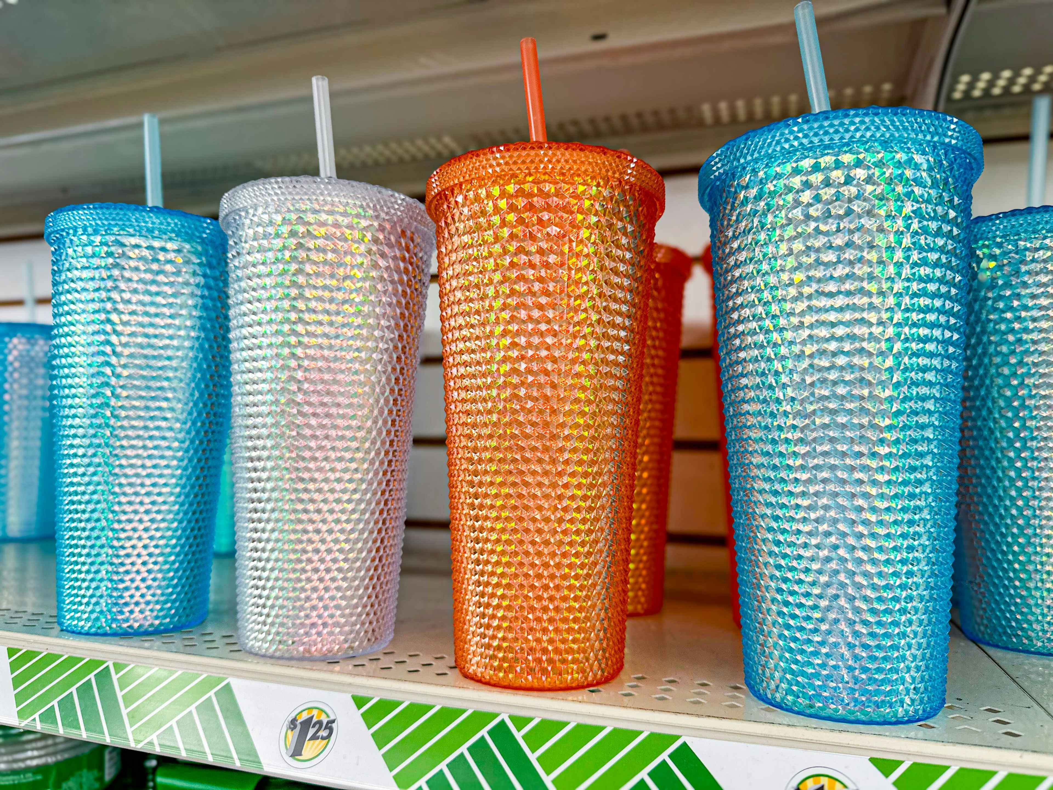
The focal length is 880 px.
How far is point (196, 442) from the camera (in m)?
0.411
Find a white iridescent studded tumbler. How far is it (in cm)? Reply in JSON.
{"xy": [321, 408], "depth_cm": 36.3}
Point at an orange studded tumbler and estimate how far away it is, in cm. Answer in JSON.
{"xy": [541, 399], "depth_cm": 32.5}
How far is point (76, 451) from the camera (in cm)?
39.5
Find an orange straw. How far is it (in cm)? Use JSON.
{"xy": [533, 90], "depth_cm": 35.6}
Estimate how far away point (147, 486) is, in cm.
39.6
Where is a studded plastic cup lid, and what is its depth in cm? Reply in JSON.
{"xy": [839, 140], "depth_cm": 29.8}
